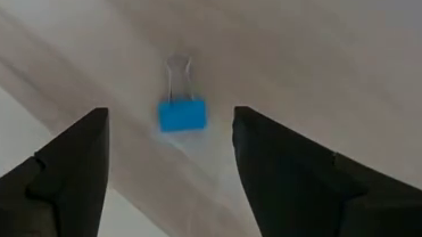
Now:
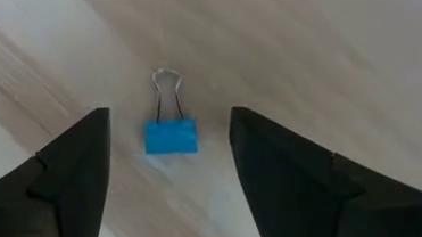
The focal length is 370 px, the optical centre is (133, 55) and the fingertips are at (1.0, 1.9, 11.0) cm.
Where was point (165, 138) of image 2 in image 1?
[178, 118]
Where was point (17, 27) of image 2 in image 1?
[36, 20]
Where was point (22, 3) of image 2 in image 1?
out of view
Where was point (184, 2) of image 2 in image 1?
out of view
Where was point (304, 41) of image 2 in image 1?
[304, 27]
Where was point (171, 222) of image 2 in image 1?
[184, 190]
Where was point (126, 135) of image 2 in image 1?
[142, 115]
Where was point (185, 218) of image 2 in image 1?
[197, 185]
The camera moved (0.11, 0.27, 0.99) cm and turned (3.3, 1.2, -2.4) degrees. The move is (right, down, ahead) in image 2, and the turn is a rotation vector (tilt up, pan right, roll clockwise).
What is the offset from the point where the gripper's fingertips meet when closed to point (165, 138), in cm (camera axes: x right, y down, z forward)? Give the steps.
In image 1: (178, 118)
Lens distortion: small
Without the rotation = (178, 118) rotated by (-3.3, -1.2, 2.4) degrees = (167, 142)
Disparity in y = 142 - 138 = 4 px, too small to triangulate
Depth by eye ≈ 10.8 cm
Right of the camera = (x - centre x) · depth / focal length = (165 - 133) · 10.8 / 370 = 0.9 cm
Down from the camera = (y - centre y) · depth / focal length = (138 - 55) · 10.8 / 370 = 2.4 cm
Offset = (right, down, depth) - fingertips = (0.9, 2.4, 10.8) - (1.0, 1.9, 11.0) = (-0.1, 0.5, -0.2) cm
Is that point where the fingertips would close? yes
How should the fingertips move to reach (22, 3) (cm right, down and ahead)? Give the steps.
In image 1: out of view, so can't triangulate
Depth by eye ≈ 10.8 cm
Right of the camera = (x - centre x) · depth / focal length = (22 - 133) · 10.8 / 370 = -3.2 cm
Down from the camera = (y - centre y) · depth / focal length = (3 - 55) · 10.8 / 370 = -1.5 cm
Offset = (right, down, depth) - fingertips = (-3.2, -1.5, 10.8) - (1.0, 1.9, 11.0) = (-4.2, -3.4, -0.2) cm
Is that point where the fingertips would close? no
